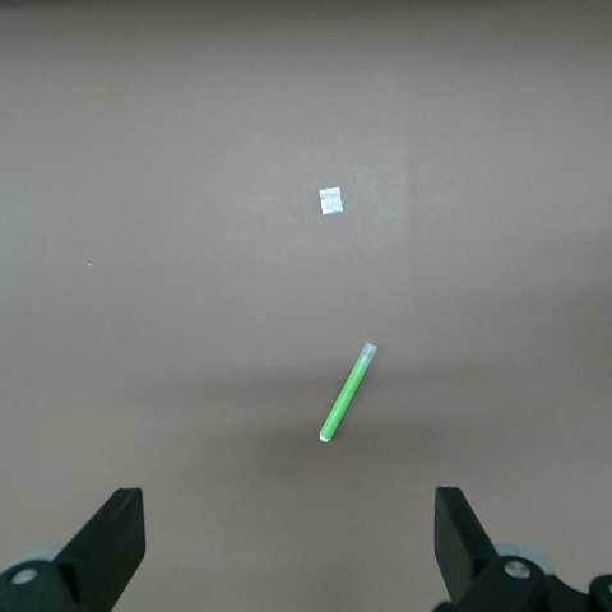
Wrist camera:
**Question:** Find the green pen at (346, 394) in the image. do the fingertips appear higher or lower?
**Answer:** lower

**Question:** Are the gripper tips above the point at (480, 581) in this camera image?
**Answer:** yes

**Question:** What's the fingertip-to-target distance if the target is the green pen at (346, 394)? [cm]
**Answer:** 43.1

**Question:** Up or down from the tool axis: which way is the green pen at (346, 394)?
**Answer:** down

